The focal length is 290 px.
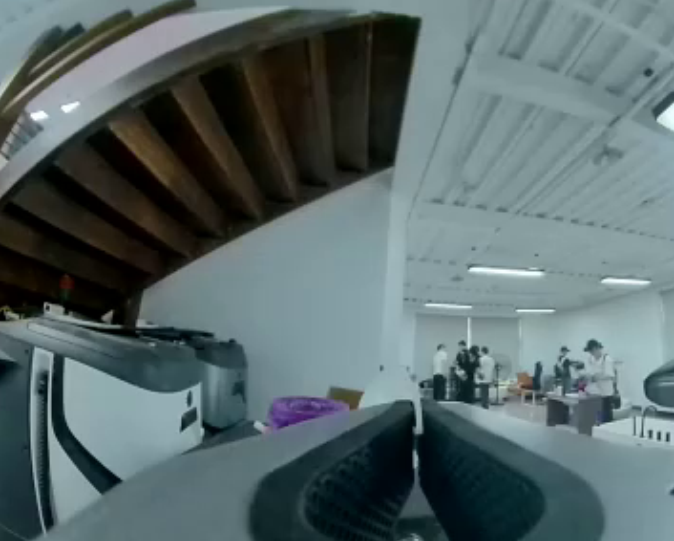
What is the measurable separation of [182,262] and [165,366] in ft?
4.672

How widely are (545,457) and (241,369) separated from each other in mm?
1717

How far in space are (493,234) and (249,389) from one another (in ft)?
9.652

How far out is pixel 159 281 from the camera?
2039 millimetres

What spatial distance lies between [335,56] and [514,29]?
2.977ft

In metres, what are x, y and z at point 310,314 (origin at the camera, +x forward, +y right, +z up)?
(1.938, -0.180, -0.291)

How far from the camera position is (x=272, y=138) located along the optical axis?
55.94 inches

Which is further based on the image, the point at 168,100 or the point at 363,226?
the point at 363,226

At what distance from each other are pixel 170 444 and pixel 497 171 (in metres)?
2.579

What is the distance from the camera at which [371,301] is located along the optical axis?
1.960m

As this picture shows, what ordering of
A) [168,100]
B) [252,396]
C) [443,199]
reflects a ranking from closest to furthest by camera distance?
[168,100] < [252,396] < [443,199]

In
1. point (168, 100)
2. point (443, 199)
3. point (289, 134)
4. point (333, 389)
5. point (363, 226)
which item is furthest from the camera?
point (443, 199)

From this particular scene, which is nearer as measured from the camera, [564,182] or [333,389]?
[333,389]

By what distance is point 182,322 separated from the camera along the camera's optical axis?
1957 mm

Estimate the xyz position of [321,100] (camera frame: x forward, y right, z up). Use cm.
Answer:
(135.8, -10.7, 86.1)

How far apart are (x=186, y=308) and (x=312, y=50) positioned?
1.754 metres

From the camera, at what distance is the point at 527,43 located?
1.011 metres

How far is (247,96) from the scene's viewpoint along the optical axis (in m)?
1.146

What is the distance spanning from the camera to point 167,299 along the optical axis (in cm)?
200.5

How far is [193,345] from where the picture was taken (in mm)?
1385

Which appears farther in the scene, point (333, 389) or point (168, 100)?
point (333, 389)

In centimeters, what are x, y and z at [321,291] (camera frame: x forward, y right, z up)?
(196.9, -10.5, -14.2)

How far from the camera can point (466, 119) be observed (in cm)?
164.3
